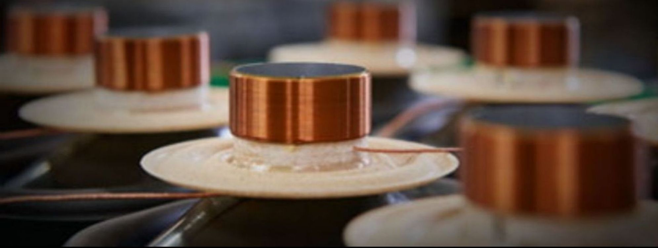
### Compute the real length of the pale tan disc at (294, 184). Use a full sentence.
Along its longest axis, the pale tan disc at (294, 184) measures 3.2 inches.

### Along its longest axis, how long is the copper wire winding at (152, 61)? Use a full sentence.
The object referred to as the copper wire winding at (152, 61) is roughly 1.5 inches long.

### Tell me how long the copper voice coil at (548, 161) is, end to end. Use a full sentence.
The actual length of the copper voice coil at (548, 161) is close to 1.6 inches.

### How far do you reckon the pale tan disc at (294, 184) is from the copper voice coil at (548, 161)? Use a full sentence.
The 3D distance between the pale tan disc at (294, 184) and the copper voice coil at (548, 161) comes to 3.1 inches.

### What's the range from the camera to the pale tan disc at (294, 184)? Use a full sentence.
From the viewpoint of this photo, the pale tan disc at (294, 184) is 18.1 inches away.

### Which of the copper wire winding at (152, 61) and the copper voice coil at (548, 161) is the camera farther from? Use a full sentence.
In this photo, of the copper wire winding at (152, 61) and the copper voice coil at (548, 161), the more distant one is the copper wire winding.

